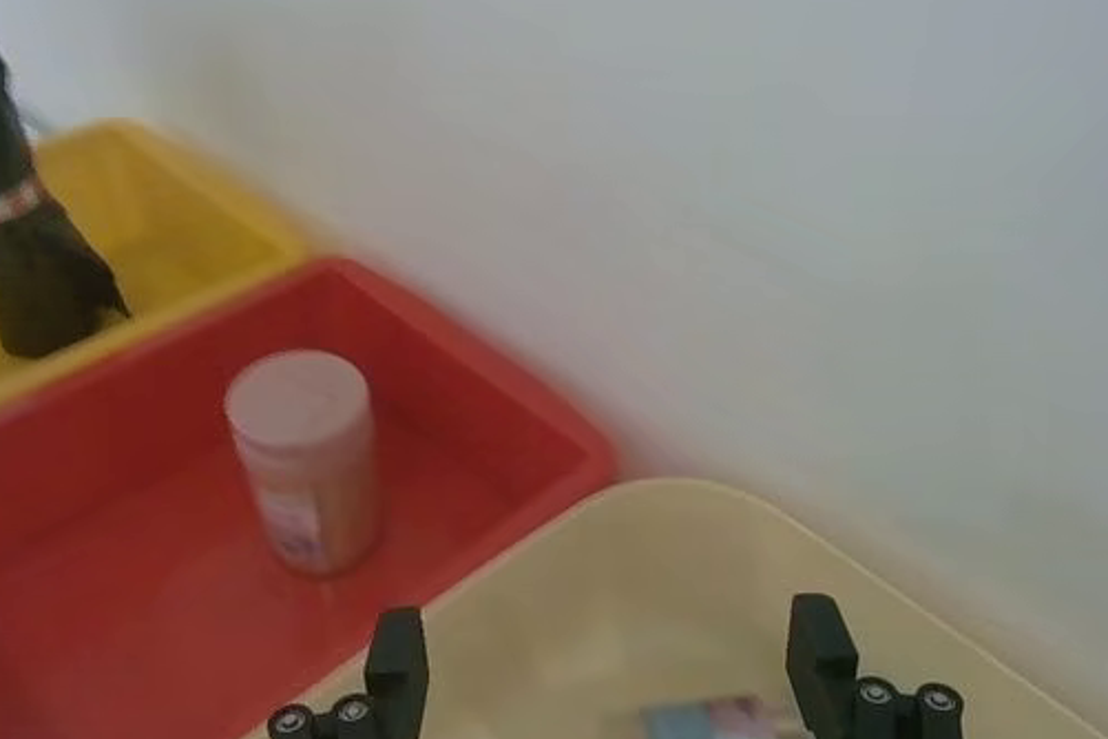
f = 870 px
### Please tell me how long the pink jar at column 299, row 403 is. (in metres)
0.088

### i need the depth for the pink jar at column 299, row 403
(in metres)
0.306

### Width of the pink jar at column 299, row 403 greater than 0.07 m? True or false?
false

